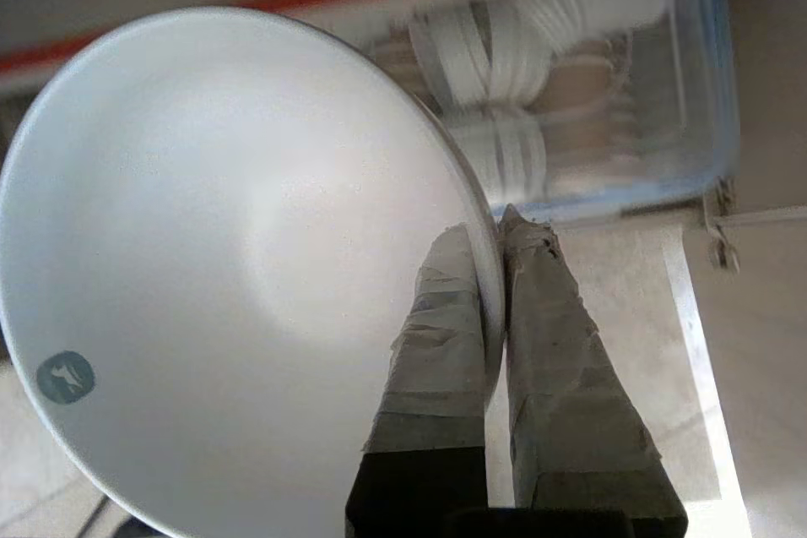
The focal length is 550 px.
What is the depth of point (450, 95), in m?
0.411
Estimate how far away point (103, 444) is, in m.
0.130
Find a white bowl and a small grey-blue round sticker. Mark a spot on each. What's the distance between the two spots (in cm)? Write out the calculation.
White bowl: pixel (238, 184), depth: about 15.2 cm
Small grey-blue round sticker: pixel (66, 374), depth: about 12.9 cm
Difference across the image: about 5.9 cm
Depth difference = 15.2 - 12.9 = 2.3 cm
Total distance = sqrt(difference across the image^2 + depth difference^2) = sqrt(5.9^2 + 2.3^2) = 6.3 cm
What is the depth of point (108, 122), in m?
0.128
